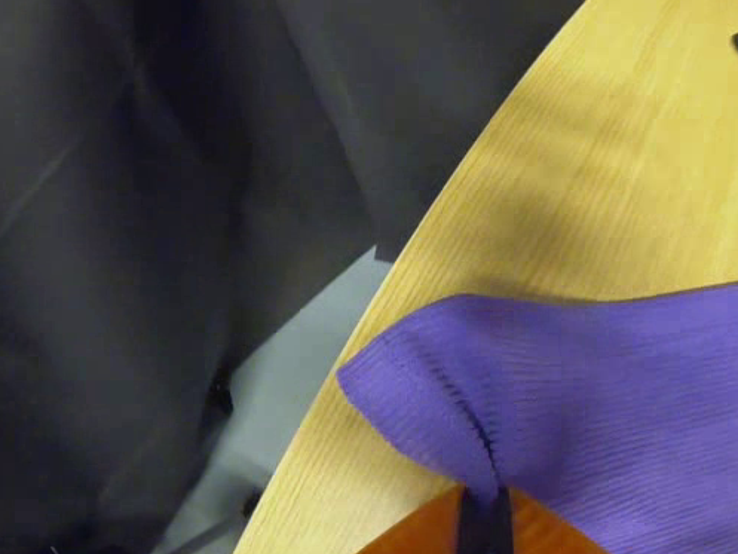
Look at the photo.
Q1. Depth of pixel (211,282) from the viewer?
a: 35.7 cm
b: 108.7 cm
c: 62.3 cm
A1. c

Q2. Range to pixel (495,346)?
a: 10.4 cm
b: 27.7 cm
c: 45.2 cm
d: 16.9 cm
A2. d

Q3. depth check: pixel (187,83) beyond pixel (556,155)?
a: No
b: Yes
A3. b

